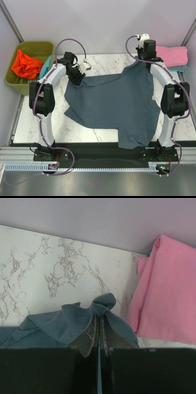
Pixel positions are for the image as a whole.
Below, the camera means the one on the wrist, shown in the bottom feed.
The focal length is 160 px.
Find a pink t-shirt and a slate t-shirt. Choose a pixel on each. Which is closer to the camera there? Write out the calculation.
Pink t-shirt: pixel (180, 300), depth: about 27.7 cm
Slate t-shirt: pixel (70, 316), depth: about 17.4 cm
Compare the depths: 17.4 < 27.7
Answer: slate t-shirt
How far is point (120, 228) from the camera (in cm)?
30.8
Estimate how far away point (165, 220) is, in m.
0.274
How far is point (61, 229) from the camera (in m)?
0.331
